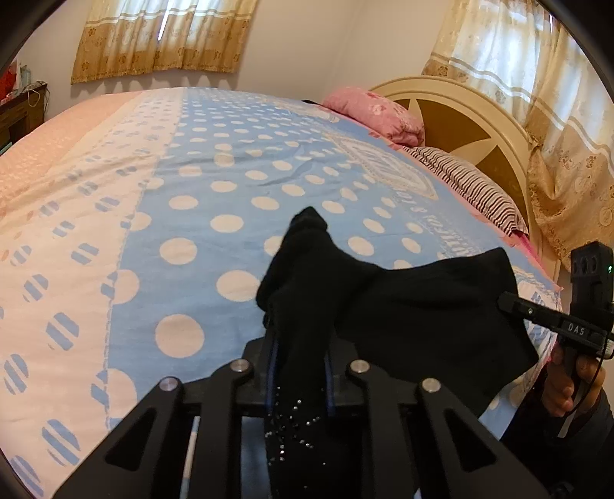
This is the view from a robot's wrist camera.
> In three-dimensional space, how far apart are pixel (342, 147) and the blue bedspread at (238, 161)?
34.4 cm
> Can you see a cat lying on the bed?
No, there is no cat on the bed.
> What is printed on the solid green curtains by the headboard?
They're cream and gold, not green.
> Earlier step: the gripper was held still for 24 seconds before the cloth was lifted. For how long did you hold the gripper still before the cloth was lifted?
I held the gripper still for 24 seconds.
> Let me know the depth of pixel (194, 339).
12.4 cm
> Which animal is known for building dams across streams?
Beavers are known for building dams across streams.
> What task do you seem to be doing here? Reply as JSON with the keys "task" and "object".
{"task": "handling a piece of fabric over a bed", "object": "black cloth"}
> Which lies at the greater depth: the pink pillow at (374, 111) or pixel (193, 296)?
the pink pillow at (374, 111)
